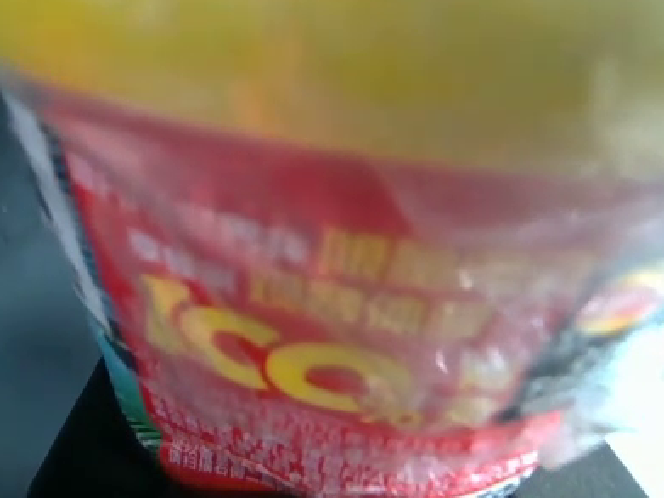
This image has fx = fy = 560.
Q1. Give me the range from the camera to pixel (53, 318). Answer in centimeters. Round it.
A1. ~30 centimeters

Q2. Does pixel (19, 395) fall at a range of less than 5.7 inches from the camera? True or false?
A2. false

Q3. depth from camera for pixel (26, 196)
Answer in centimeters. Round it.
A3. ~33 centimeters

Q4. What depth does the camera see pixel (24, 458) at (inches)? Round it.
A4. ~10 inches

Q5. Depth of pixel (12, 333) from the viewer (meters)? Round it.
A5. ~0.29 meters

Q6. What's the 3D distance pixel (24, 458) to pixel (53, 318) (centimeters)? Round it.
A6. ~8 centimeters

